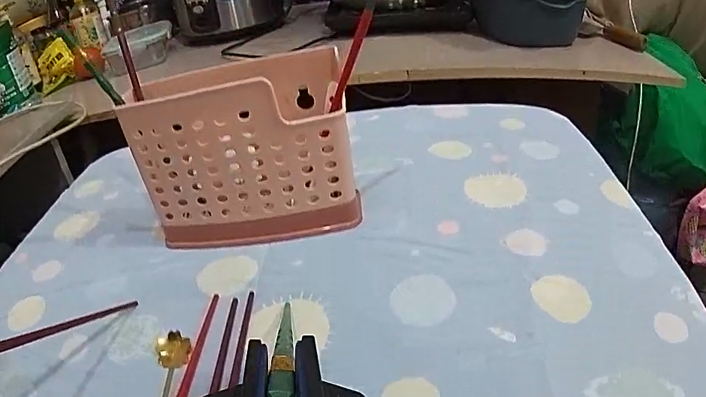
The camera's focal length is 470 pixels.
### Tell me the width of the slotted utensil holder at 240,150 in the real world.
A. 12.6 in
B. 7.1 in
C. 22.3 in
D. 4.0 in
B

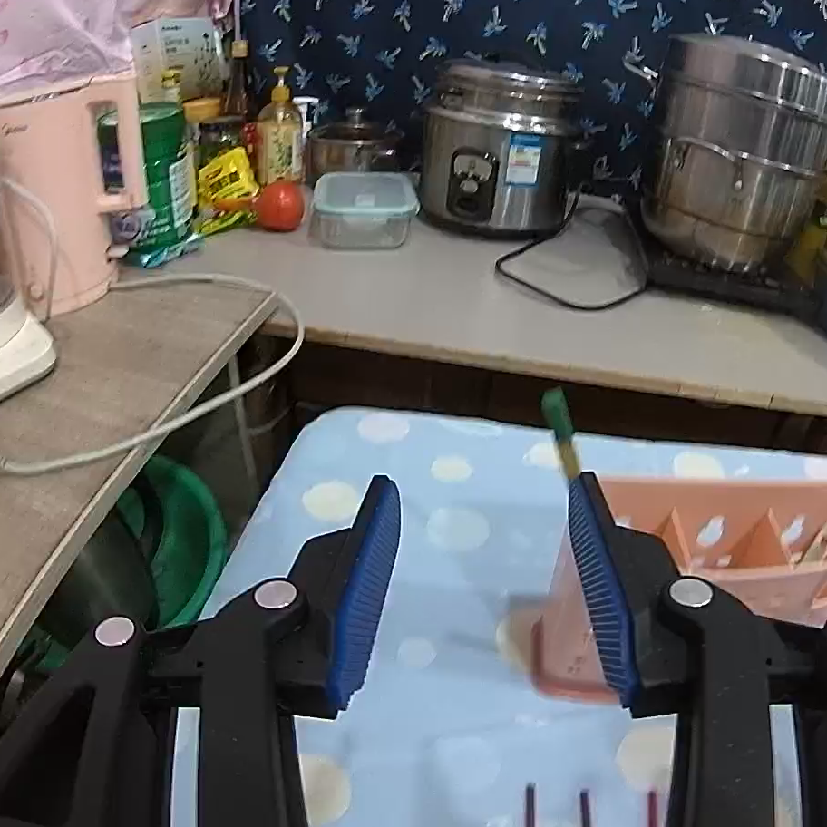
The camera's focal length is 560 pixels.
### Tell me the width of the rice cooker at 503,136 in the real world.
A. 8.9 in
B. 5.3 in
A

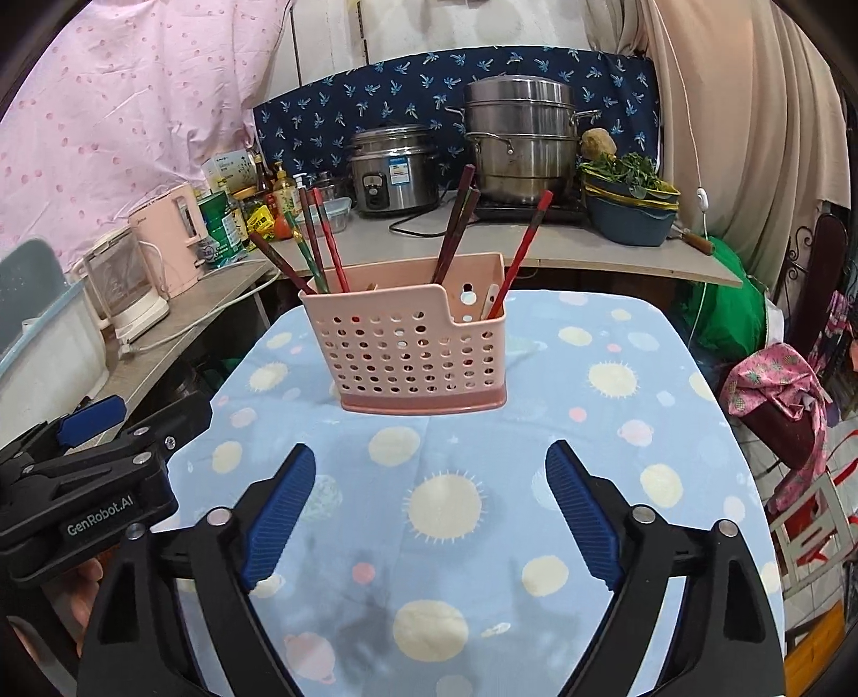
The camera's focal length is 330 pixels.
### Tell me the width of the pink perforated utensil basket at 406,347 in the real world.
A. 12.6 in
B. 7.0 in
B

